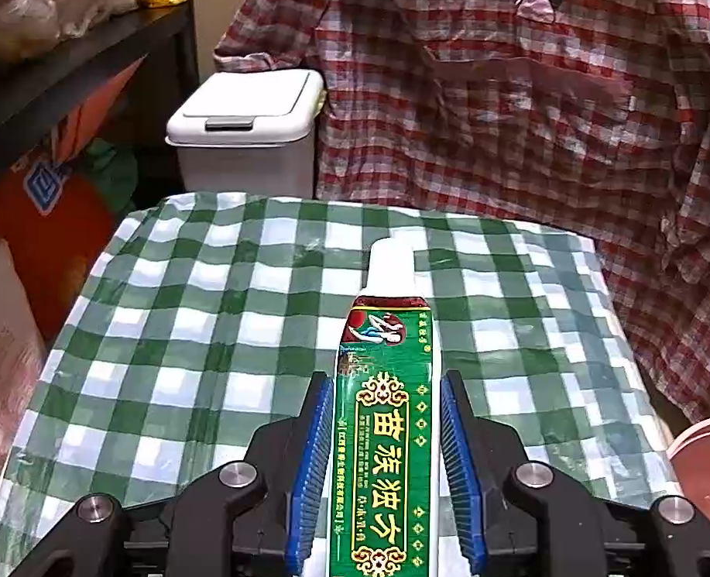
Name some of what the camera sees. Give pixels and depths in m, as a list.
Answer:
- green-and-white checked tablecloth [202,319]: 0.365 m
- white cap [392,268]: 0.137 m

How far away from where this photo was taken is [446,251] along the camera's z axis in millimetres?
433

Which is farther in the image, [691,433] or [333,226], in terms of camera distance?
[333,226]

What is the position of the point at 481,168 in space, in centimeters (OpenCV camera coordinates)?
(21.0, -19.9, 75.5)

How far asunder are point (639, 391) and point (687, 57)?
0.397 m

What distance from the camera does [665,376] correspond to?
0.624m

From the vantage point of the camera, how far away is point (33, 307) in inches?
18.06

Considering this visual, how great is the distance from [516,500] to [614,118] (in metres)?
0.624

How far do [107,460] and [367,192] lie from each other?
654mm

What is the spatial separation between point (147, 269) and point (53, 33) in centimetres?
32.5

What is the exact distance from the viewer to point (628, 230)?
0.637 metres

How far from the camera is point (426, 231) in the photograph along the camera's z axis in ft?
1.488

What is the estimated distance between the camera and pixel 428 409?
0.365ft

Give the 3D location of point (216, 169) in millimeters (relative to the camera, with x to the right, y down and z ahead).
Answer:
(-187, -157, 606)

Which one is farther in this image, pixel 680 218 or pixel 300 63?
pixel 300 63

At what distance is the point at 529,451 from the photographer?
289mm

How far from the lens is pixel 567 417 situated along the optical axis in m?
0.306

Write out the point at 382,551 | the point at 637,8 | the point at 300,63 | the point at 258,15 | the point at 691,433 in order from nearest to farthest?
the point at 382,551 < the point at 691,433 < the point at 637,8 < the point at 258,15 < the point at 300,63
